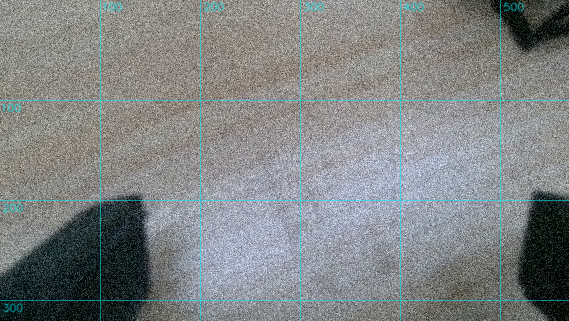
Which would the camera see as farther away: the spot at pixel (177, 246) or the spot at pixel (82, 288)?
the spot at pixel (177, 246)

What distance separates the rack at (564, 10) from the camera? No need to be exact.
0.13 meters

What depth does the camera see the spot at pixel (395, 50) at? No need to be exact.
0.14 meters

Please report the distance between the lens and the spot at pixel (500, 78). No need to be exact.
0.14 meters

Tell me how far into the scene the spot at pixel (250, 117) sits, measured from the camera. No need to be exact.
0.13 meters

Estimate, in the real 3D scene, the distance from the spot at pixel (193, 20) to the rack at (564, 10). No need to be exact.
0.11 meters

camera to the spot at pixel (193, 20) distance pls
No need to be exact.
0.14 meters

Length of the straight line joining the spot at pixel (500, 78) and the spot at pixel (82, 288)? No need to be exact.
0.13 meters

